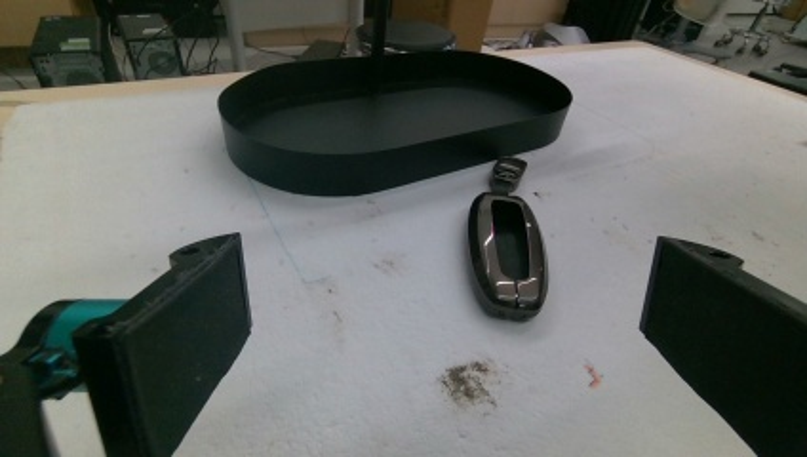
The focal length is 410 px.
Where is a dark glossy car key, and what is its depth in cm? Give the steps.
Location: (505, 242)
Edge pixels: (468, 247), (540, 234)
Span in the image = sqrt((540 - 468)^2 + (247 - 234)^2) = 73 px
Physical span ≈ 4.1 cm
Depth = focal length * physical span / span in the image = 410 * 4.1 / 73 = 23.0 cm
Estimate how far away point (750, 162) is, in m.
0.362
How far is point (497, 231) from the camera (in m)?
0.227
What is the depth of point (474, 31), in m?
1.641
